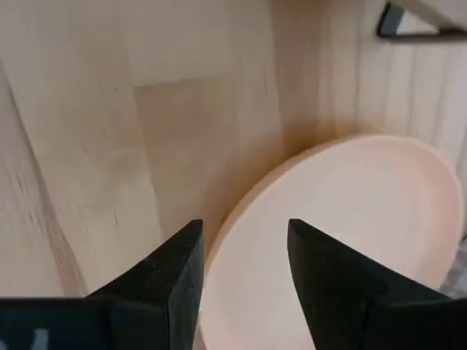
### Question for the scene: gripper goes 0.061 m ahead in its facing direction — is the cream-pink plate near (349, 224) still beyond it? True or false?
True.

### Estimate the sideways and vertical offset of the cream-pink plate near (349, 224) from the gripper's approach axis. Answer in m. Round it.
right: 0.07, then down: 0.05

